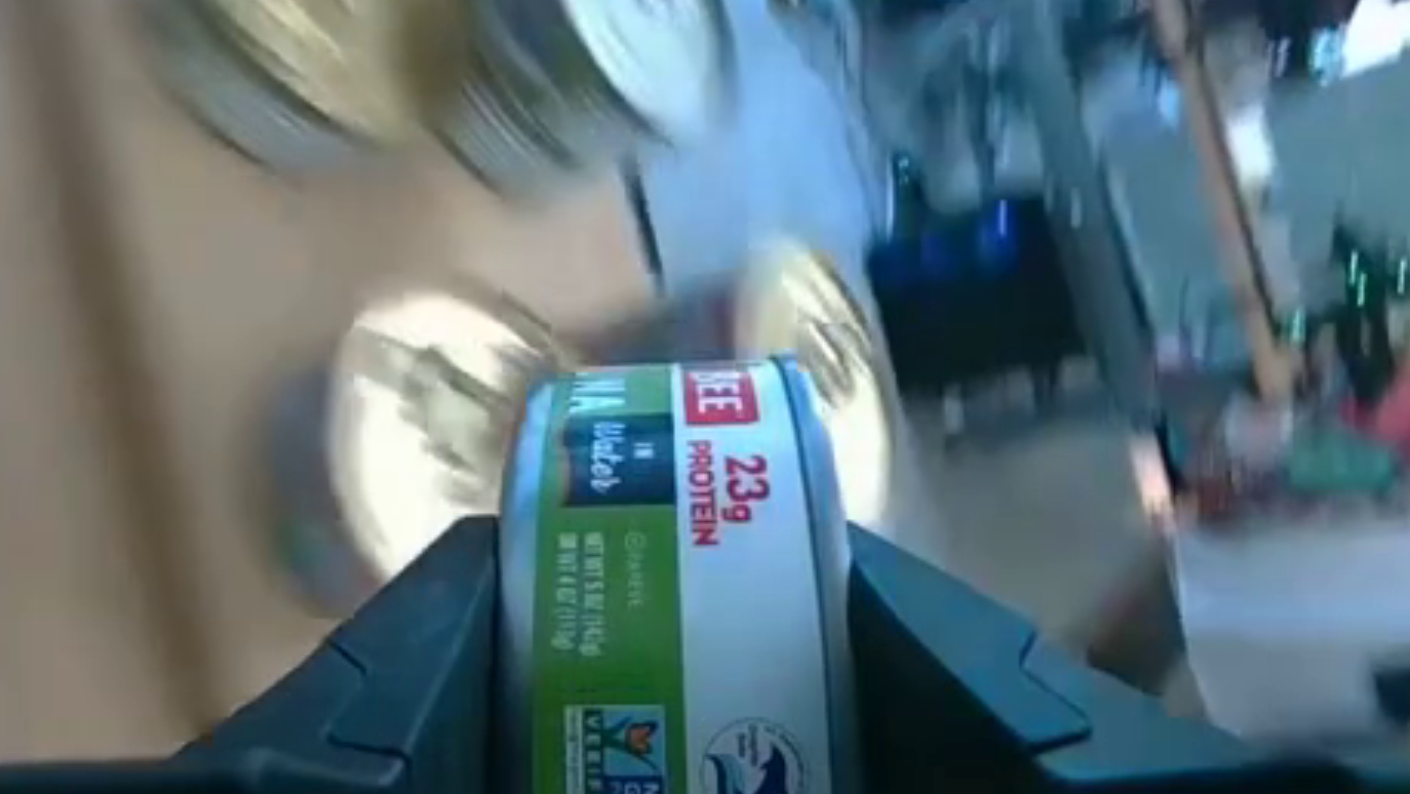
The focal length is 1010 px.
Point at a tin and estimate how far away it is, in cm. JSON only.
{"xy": [678, 721], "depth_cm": 7.9}
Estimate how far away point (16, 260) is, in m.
0.250
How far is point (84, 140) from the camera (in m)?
0.226
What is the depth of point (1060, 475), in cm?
319.6
